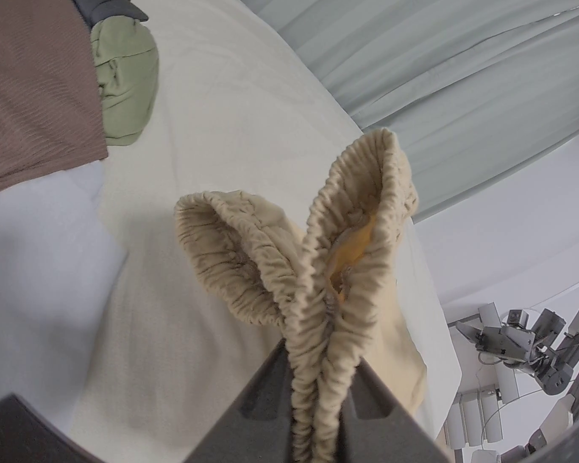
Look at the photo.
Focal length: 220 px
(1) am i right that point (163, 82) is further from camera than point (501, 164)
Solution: No.
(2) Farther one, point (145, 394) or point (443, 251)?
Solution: Point (443, 251).
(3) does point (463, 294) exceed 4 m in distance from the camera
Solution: No.
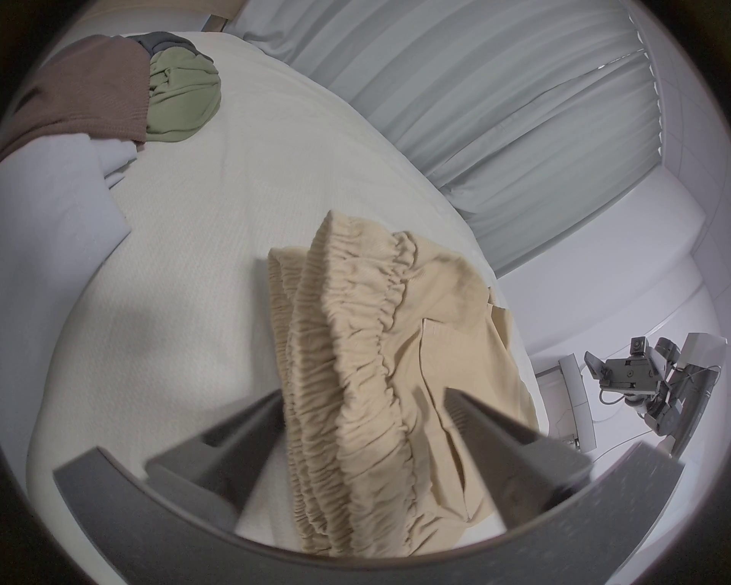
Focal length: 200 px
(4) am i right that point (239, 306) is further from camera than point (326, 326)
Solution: Yes.
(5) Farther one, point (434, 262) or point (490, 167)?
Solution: Point (490, 167).
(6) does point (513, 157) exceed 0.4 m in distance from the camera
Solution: Yes.
